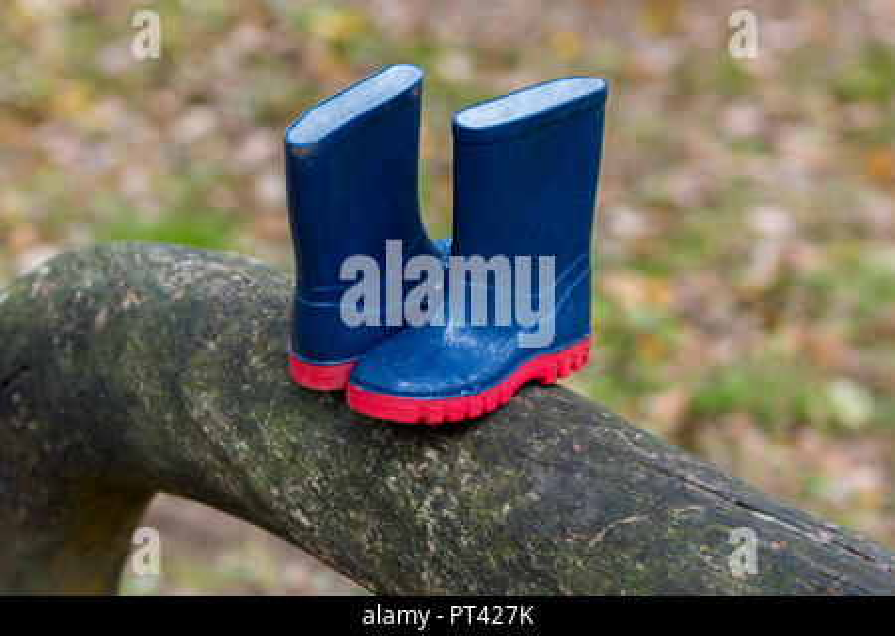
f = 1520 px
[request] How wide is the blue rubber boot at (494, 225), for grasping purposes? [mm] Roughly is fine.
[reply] 83 mm
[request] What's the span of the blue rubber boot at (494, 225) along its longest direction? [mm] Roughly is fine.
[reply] 211 mm
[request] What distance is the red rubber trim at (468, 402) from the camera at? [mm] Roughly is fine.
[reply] 827 mm
